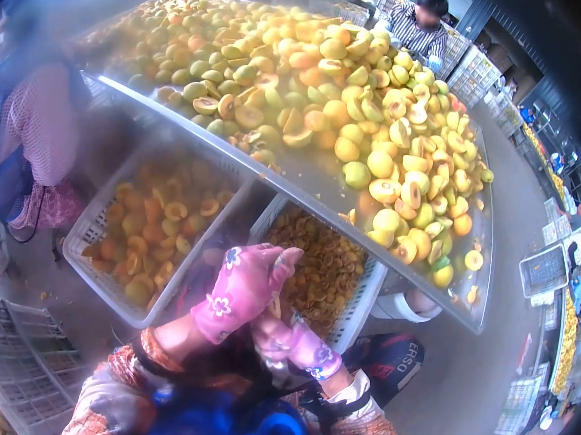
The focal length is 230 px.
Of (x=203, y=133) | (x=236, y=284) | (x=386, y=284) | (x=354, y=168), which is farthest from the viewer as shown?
(x=386, y=284)

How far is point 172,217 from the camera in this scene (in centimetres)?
56.4

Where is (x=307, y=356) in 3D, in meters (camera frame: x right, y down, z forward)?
(0.023, 0.173, 0.252)

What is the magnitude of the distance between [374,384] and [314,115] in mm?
547

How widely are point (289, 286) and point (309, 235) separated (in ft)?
0.611

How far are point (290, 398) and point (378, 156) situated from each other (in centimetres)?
52.7

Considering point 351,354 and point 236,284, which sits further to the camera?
point 351,354

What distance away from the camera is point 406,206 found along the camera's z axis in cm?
44.1

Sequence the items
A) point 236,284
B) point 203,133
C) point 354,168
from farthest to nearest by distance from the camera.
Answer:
point 354,168
point 203,133
point 236,284

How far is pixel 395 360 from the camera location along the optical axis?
0.320m

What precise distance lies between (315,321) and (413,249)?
1.145 ft

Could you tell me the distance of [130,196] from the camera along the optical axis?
55.8cm

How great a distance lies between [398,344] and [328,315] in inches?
11.60

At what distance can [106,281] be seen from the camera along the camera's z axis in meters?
0.487

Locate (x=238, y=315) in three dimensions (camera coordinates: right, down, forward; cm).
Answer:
(-5.7, 11.1, 23.8)

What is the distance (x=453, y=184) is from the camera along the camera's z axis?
54.4 centimetres

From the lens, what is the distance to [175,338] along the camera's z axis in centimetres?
22.2

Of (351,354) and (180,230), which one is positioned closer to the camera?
(351,354)

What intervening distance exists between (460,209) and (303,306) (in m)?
0.525

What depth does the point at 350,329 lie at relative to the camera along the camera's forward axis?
517mm

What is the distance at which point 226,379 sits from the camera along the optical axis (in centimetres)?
32.3

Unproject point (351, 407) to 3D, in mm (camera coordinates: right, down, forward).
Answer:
(97, 281, 247)

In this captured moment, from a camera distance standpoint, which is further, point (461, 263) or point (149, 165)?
point (149, 165)
